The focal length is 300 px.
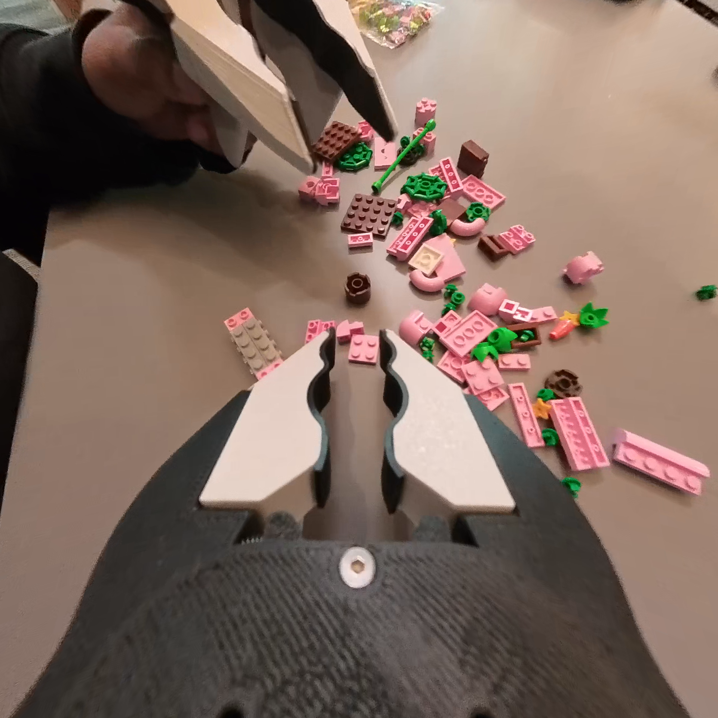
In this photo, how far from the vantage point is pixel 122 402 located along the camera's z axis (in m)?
0.173

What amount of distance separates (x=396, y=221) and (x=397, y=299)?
2.37 inches

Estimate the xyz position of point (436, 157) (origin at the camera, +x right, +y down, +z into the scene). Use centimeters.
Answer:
(5.9, -15.3, 22.8)

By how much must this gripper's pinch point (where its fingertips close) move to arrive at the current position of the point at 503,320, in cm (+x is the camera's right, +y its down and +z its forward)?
(8.3, -0.8, 2.0)

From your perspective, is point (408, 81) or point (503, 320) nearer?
point (503, 320)

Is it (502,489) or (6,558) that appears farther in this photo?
(6,558)

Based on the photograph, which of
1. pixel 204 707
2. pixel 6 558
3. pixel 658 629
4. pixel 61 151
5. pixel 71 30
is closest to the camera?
pixel 204 707

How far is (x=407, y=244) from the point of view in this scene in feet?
0.614

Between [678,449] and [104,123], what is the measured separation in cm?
37.3

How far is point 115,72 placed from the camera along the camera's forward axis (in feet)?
0.548

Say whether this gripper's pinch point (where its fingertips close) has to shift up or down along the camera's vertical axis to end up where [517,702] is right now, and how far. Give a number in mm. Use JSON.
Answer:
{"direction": "down", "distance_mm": 57}

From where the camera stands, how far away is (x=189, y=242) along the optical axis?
0.705 ft

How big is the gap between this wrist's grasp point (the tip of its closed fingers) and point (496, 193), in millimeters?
145

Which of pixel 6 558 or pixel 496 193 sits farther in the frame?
pixel 496 193

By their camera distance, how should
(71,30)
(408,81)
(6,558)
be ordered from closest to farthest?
(6,558) < (71,30) < (408,81)

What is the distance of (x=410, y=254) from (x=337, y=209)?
65 millimetres

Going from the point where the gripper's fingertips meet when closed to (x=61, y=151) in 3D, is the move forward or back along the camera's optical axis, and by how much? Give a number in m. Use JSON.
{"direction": "forward", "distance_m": 0.052}

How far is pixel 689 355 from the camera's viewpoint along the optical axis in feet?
0.517

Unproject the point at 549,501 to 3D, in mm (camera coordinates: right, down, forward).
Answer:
(40, 30, 64)

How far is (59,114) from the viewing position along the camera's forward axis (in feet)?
0.621

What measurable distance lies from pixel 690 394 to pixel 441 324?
4.97 inches

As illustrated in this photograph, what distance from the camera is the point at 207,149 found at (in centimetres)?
19.2

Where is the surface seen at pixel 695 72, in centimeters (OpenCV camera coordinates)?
(26.9, -22.9, 24.1)

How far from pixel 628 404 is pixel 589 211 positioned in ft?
0.424

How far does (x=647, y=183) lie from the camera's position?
0.664ft

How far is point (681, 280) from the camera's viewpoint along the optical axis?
0.570 ft

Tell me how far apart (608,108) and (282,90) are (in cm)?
27.1
